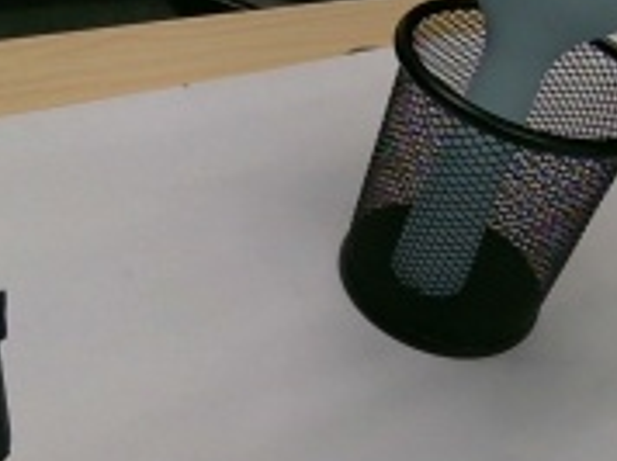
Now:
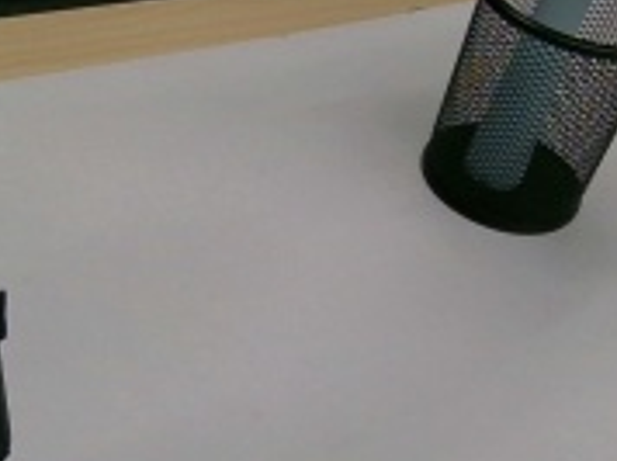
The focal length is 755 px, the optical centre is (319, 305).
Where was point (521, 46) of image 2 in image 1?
[453, 133]
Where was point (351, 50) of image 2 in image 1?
[272, 104]
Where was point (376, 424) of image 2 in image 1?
out of view
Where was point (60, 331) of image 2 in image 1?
out of view
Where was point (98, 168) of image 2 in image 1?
out of view
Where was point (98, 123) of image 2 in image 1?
out of view
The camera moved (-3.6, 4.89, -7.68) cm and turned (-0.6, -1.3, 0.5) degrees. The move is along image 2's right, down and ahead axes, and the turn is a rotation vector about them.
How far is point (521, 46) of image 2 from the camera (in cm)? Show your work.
Same point in image 1: (453, 133)
Lens distortion: small
With the camera's turn undone = (453, 133) rotated by (0.6, 1.3, -0.5) degrees = (470, 123)
Shift in y = 123 - 46 = 77 px
Pixels from centre = 123 - 305 = -182 px
Depth = (focal length · move down - pixels from centre · move ahead) / shift = (755 · 4.89 - (-182) · (-7.68)) / 77 = (3691.95 - 1397.76) / 77 = 2294.19 / 77 = 29.8 cm
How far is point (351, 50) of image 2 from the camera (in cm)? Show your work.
Same point in image 1: (272, 104)
Lens distortion: small
With the camera's turn undone = (272, 104) rotated by (0.6, 1.3, -0.5) degrees = (287, 96)
Shift in x = 287 - 351 = -64 px
Pixels from centre = 287 - 319 = -32 px
Depth = (focal length · move right - pixels from centre · move ahead) / shift = (755 · (-3.6) - (-32) · (-7.68)) / (-64) = (-2718 - 245.76) / (-64) = -2963.76 / (-64) = 46.3 cm
